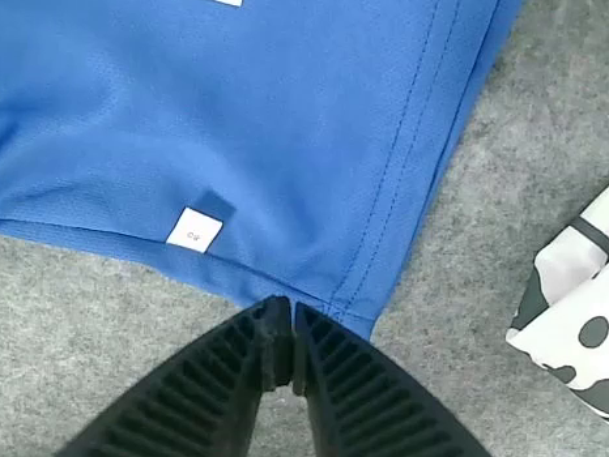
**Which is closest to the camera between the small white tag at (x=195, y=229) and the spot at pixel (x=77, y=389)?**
the small white tag at (x=195, y=229)

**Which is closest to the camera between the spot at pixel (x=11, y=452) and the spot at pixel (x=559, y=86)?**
the spot at pixel (x=559, y=86)

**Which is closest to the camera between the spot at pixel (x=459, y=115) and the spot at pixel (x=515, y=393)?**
the spot at pixel (x=459, y=115)

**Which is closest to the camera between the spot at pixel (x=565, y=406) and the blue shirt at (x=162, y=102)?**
the blue shirt at (x=162, y=102)

